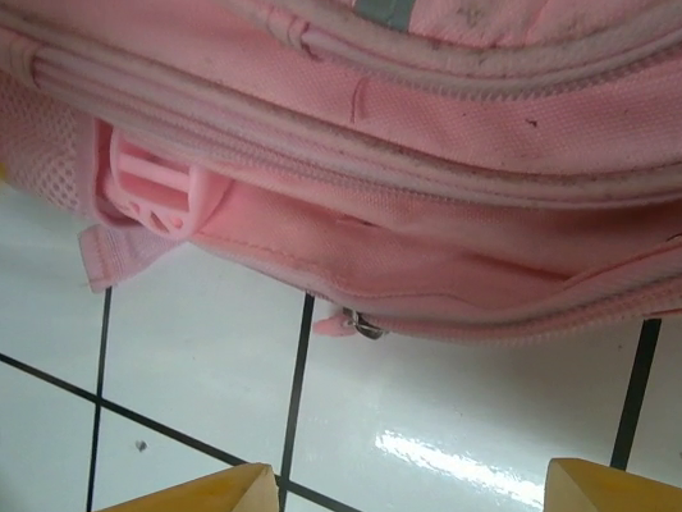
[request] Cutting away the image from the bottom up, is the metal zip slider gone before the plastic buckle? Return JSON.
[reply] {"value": "yes"}
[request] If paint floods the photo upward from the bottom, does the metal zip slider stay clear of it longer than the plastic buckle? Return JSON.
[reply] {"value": "no"}
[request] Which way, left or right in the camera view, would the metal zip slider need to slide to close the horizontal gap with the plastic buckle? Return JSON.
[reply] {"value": "left"}
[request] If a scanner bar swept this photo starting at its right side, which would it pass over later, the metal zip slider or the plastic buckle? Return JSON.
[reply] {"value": "the plastic buckle"}
